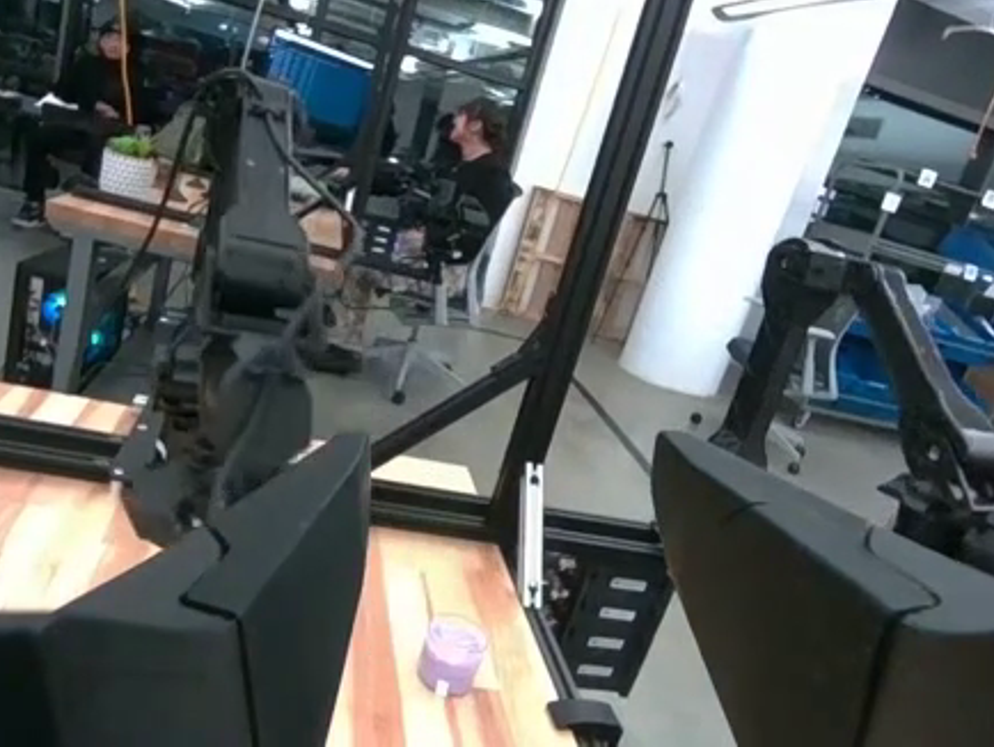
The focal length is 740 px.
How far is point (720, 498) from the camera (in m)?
0.09
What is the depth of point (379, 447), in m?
0.82
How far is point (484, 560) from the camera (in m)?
0.87
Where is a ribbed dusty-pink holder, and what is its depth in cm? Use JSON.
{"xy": [456, 645], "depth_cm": 64.2}
